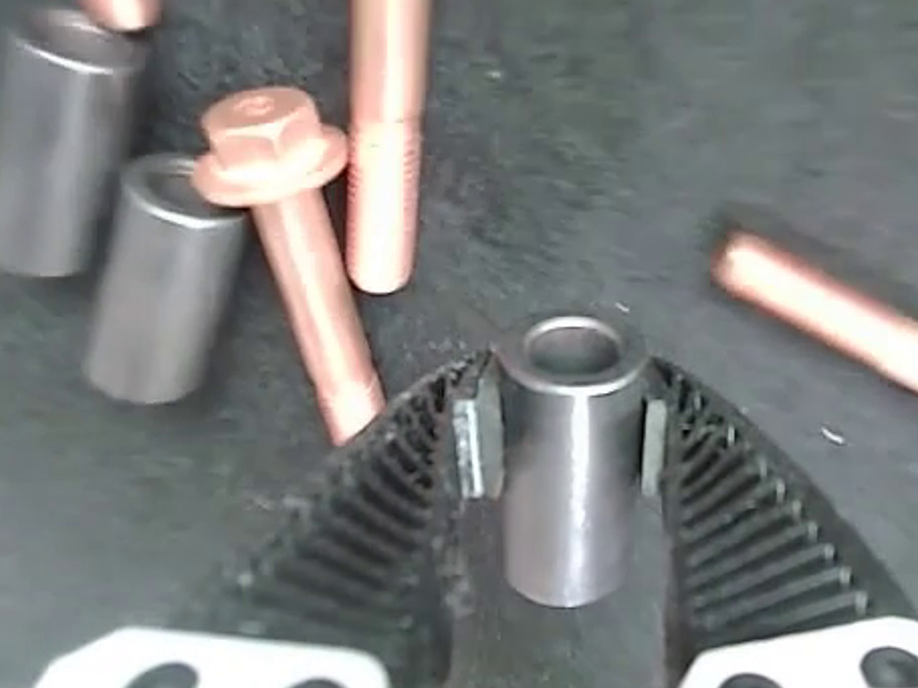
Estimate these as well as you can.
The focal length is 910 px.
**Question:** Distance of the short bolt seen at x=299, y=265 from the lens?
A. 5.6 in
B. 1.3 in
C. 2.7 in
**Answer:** A. 5.6 in

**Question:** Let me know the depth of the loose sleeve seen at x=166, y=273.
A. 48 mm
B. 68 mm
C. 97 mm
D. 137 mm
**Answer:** D. 137 mm

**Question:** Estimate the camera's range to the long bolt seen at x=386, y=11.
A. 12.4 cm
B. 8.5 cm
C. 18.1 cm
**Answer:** A. 12.4 cm

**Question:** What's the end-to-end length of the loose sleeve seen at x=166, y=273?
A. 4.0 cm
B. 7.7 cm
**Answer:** A. 4.0 cm

